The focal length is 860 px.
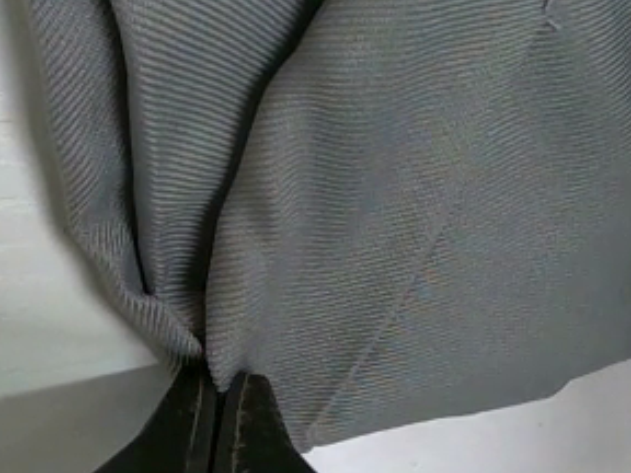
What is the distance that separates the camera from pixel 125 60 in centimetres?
12.4

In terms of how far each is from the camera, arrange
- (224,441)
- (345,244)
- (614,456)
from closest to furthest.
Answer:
1. (224,441)
2. (345,244)
3. (614,456)

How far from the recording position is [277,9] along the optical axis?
13.8 centimetres

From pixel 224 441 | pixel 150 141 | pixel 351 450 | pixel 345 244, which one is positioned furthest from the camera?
pixel 351 450

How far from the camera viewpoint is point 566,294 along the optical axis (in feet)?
0.676

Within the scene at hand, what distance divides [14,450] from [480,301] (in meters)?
0.101

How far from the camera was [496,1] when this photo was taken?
158 millimetres

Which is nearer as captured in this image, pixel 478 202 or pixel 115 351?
pixel 115 351

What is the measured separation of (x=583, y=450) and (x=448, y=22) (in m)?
0.167

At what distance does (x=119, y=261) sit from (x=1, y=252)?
0.018 metres

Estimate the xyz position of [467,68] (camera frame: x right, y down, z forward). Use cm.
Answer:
(2.7, -3.0, 16.1)

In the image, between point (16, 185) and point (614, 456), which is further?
point (614, 456)

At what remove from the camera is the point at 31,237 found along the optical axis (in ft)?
0.409

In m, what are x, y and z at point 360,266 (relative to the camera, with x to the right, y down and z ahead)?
(0.008, 0.006, 0.162)

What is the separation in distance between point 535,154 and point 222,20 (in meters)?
0.079

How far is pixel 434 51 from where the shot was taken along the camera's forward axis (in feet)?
0.506

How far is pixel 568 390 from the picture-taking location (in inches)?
9.82

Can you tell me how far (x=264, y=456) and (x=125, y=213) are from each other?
50 millimetres

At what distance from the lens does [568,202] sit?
19.3 cm

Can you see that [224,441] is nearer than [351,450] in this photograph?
Yes

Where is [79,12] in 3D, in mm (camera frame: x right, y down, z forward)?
(-32, -30, 117)

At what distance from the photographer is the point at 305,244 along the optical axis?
151 millimetres
